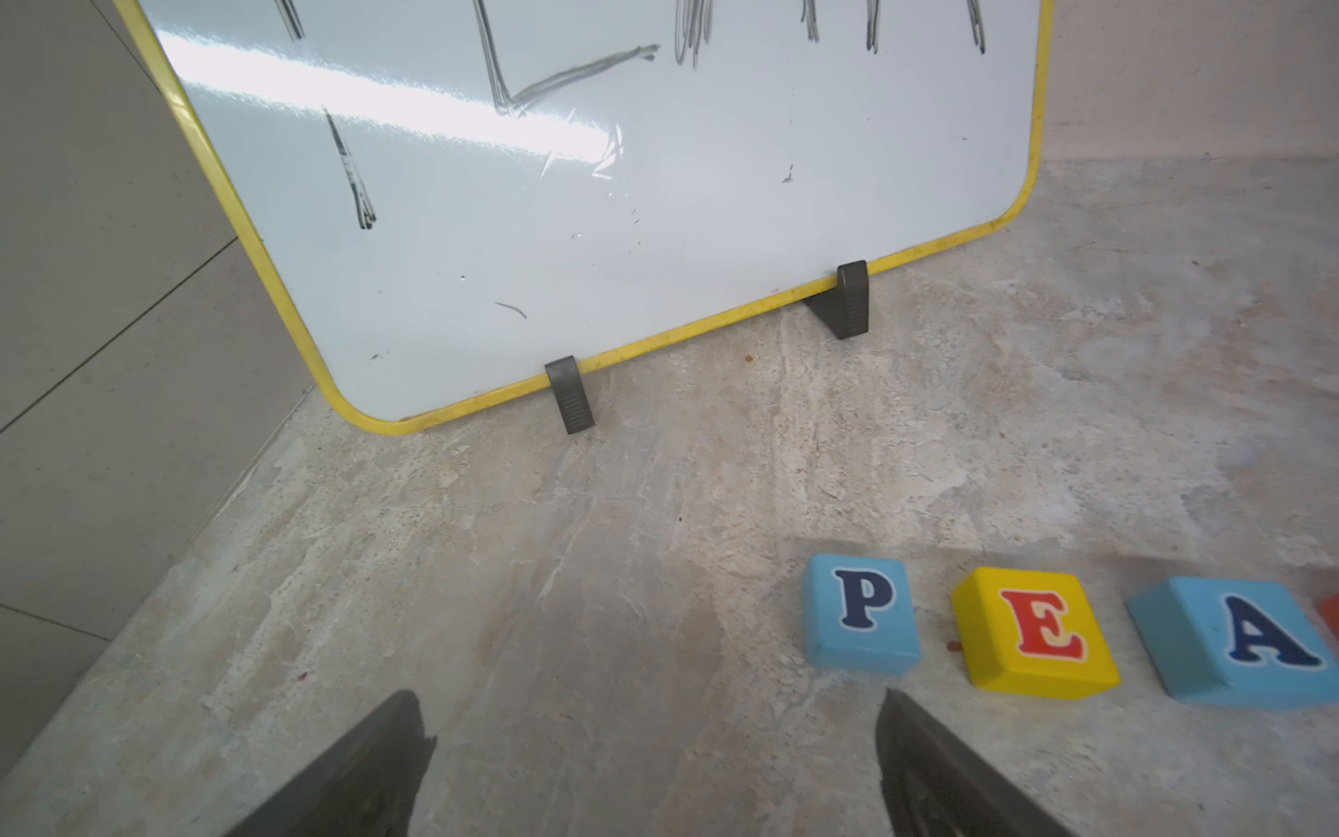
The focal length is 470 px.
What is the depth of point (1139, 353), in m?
0.200
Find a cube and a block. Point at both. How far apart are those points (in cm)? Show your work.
Cube: at (862, 635), depth ≈ 13.5 cm
Block: at (1034, 646), depth ≈ 12.8 cm
Offset across the image ≈ 4.4 cm
Depth offset = 13.5 - 12.8 = 0.7 cm
Straight-line distance = √(offset across the image² + depth offset²) = √(4.4² + 0.7²) = 4.5 cm
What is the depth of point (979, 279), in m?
0.236
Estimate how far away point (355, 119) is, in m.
0.159
